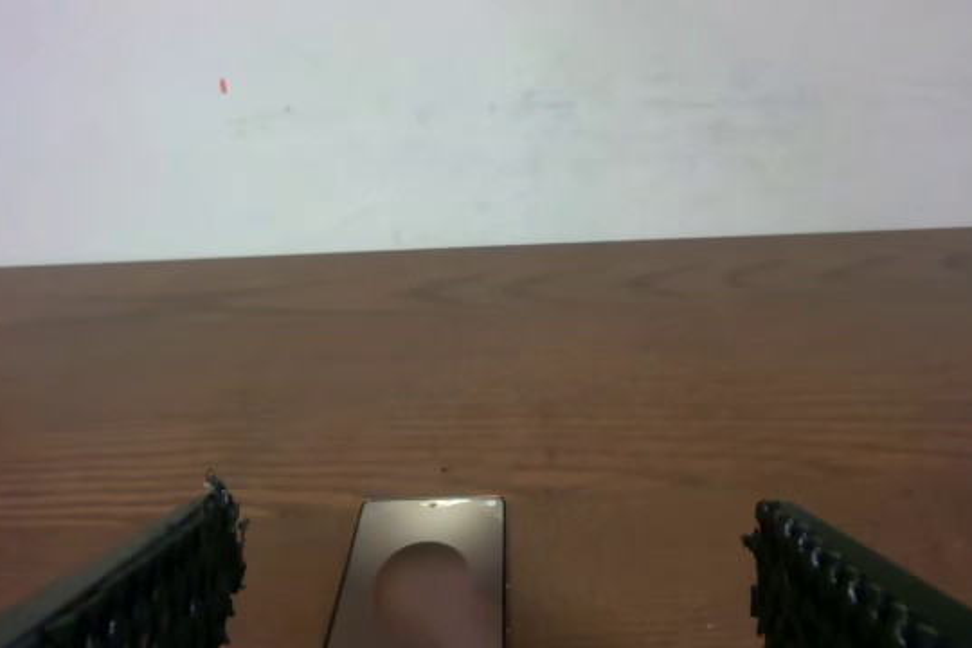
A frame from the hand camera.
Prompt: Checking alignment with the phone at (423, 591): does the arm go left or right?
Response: left

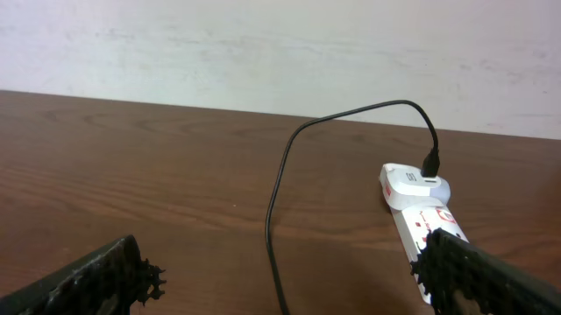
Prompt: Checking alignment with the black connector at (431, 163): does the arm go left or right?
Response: right

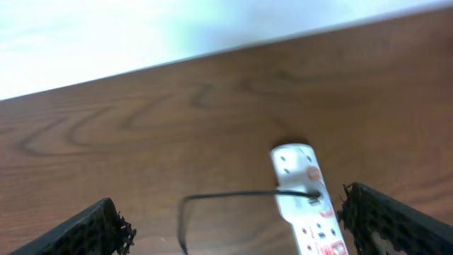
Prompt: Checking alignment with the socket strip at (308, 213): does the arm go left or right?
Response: right

